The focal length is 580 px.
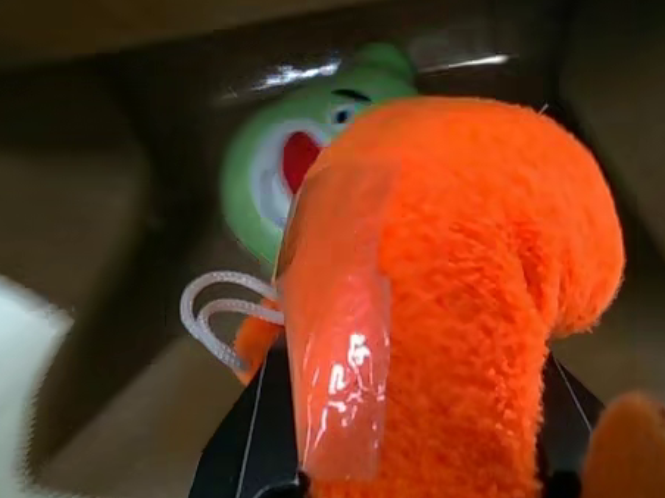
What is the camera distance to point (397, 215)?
6.5 cm

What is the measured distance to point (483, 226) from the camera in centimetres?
6.4

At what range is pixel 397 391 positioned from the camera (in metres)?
0.057

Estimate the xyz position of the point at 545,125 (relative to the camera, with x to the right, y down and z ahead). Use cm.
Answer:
(2.8, -1.6, 7.8)

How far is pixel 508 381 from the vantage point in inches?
2.23

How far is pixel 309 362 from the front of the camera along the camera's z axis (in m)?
0.062

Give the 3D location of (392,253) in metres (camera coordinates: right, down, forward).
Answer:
(0.006, 0.001, 0.062)

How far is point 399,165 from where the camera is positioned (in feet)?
0.226

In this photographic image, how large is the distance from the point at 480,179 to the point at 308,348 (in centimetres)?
2.8

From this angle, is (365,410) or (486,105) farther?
(486,105)

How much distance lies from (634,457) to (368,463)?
0.025 meters

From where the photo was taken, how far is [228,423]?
67mm

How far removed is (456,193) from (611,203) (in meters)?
0.028

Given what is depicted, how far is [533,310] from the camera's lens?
6.2 centimetres

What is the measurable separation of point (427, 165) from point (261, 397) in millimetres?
34

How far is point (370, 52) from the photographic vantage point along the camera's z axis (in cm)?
20.7

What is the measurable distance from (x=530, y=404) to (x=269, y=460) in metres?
0.028

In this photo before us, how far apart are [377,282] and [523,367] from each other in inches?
0.68

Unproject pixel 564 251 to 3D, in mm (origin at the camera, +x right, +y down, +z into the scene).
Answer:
(28, 0, 68)
